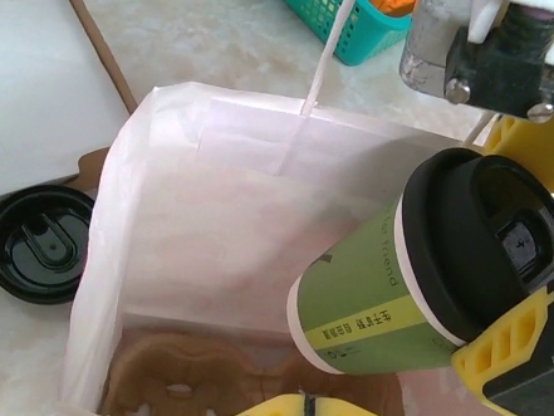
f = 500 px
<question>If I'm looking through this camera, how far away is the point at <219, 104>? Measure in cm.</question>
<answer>21.2 centimeters</answer>
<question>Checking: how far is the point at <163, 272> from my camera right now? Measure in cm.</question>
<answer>30.9 centimeters</answer>
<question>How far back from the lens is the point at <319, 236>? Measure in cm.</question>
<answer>27.8 centimeters</answer>
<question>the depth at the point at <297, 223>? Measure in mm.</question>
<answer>271 millimeters</answer>
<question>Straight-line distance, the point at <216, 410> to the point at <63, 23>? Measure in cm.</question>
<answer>37.5 centimeters</answer>
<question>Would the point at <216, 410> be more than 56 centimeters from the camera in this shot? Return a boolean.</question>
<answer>False</answer>
